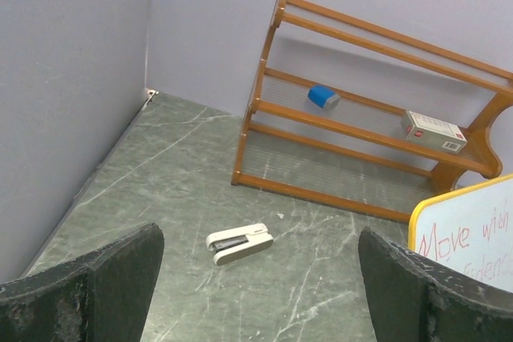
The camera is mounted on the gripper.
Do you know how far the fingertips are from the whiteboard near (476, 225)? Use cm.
38.8cm
